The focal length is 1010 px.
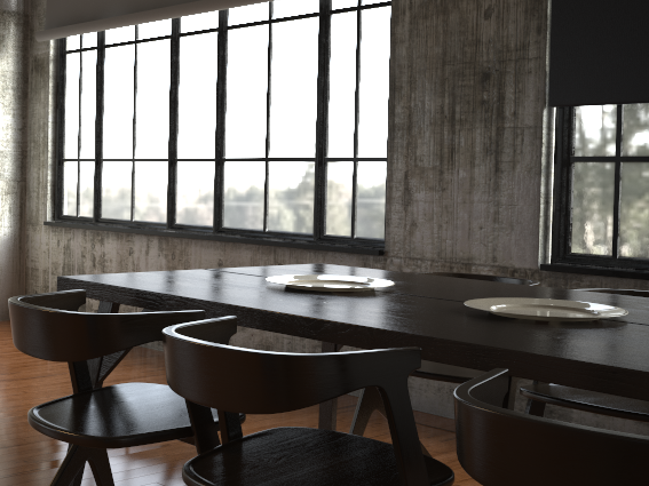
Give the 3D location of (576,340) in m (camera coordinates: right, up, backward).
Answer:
(0.70, -0.27, -2.91)

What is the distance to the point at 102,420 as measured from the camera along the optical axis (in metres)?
3.50

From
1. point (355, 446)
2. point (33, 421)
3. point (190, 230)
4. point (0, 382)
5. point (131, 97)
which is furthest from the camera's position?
point (131, 97)

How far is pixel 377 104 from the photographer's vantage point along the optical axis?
6.84 meters

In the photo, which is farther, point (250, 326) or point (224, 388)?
point (250, 326)

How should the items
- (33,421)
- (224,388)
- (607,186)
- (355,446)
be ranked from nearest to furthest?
1. (224,388)
2. (355,446)
3. (33,421)
4. (607,186)

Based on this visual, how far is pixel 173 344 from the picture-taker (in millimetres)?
2793

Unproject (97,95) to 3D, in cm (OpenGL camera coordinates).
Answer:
(-207, 135, -911)

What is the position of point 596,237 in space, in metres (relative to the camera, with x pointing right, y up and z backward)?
(1.50, 0.03, -5.77)

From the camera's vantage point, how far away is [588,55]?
5.67 m

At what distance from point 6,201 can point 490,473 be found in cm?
848

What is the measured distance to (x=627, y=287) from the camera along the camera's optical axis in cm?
554

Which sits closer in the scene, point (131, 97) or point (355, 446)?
point (355, 446)

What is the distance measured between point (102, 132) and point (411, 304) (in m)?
6.09

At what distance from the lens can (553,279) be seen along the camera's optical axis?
584 centimetres

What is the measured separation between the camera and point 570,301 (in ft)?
12.1

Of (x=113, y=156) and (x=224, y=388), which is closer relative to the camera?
(x=224, y=388)

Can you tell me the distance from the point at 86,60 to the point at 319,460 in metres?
7.01

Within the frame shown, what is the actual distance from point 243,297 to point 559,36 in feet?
9.82

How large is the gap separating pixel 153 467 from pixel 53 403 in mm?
1389

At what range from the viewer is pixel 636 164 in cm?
559

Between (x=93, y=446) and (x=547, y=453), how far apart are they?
1.80m

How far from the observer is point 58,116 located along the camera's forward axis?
9.57 meters
